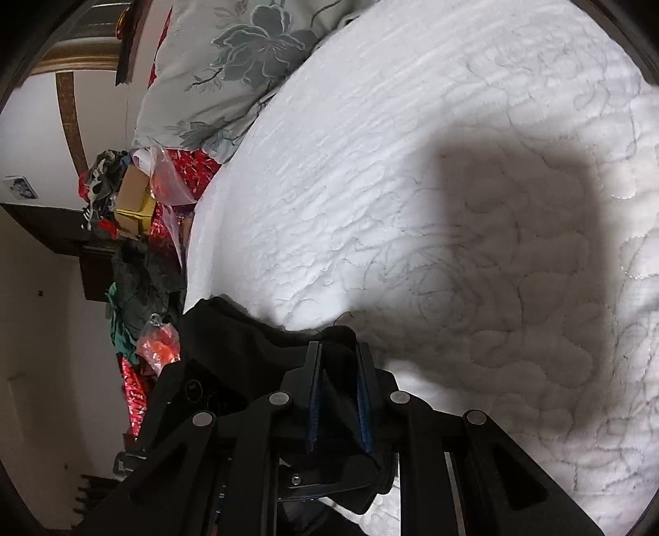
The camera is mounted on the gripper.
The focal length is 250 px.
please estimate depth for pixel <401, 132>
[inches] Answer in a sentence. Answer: From the viewpoint of this photo, pixel <401, 132> is 5.0in away.
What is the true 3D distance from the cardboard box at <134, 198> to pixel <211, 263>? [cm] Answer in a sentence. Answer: As the crow flies, the cardboard box at <134, 198> to pixel <211, 263> is 92.9cm.
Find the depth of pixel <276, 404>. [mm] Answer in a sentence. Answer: The distance from the camera to pixel <276, 404> is 74mm.
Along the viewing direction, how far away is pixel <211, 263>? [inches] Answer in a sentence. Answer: From the lens, pixel <211, 263> is about 17.9in away.
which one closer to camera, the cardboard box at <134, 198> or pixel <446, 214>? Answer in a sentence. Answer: Between pixel <446, 214> and the cardboard box at <134, 198>, the nearer to the camera turns out to be pixel <446, 214>.
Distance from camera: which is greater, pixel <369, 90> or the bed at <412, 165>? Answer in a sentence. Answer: Of the two, pixel <369, 90> and the bed at <412, 165>, the farther is pixel <369, 90>.
